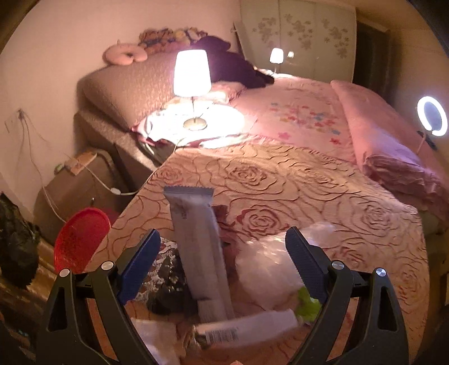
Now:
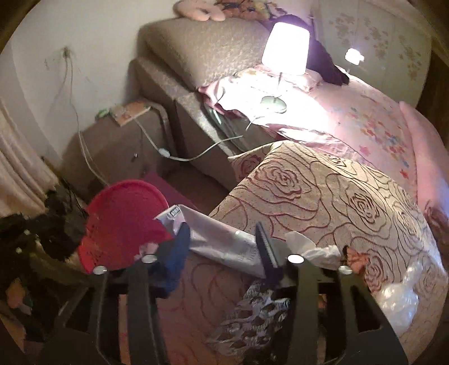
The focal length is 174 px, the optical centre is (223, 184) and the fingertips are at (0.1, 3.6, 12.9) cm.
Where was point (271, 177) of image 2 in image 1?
[160, 176]
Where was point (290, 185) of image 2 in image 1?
[174, 178]
